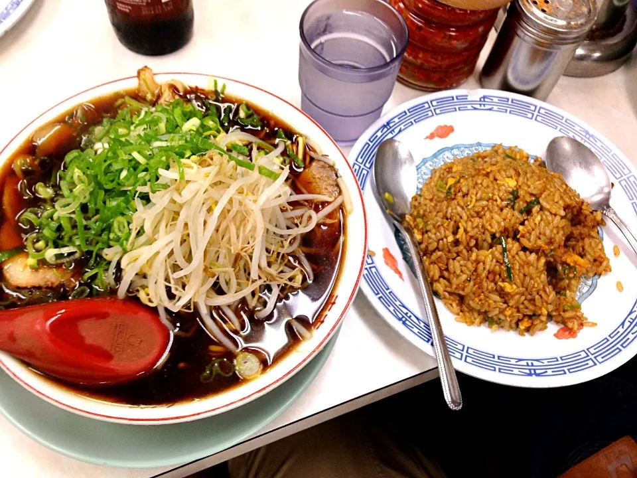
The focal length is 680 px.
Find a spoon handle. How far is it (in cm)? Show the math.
Position in the image: (435, 328)
Endpoints: (401, 225), (458, 409)
Apparent span = √((458 − 401)² + (409 − 225)²) = 193 px
Real span ≈ 10.6 cm
Distance = focal length × real span / apparent span = 680 × 10.6 / 193 = 37.3 cm
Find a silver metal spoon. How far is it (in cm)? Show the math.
Position in the image: (395, 209)
Endpoints: (385, 141), (457, 408)
Apparent span = √((457 − 385)² + (408 − 141)²) = 277 px
Real span ≈ 17.5 cm
Distance = focal length × real span / apparent span = 680 × 17.5 / 277 = 43.0 cm
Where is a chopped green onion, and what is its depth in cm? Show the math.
Position in the image: (506, 259)
Endpoints: (501, 236), (511, 281)
Apparent span = √((511 − 501)² + (281 − 236)²) = 46 px
Real span ≈ 2.8 cm
Distance = focal length × real span / apparent span = 680 × 2.8 / 46 = 41.4 cm
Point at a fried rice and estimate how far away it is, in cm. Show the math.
Position in the image: (507, 241)
Endpoints: (429, 177), (590, 322)
Apparent span = √((590 − 429)² + (322 − 177)²) = 217 px
Real span ≈ 13.1 cm
Distance = focal length × real span / apparent span = 680 × 13.1 / 217 = 41.1 cm
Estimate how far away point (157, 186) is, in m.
0.354
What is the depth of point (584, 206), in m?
0.427
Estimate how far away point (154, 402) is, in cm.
33.3
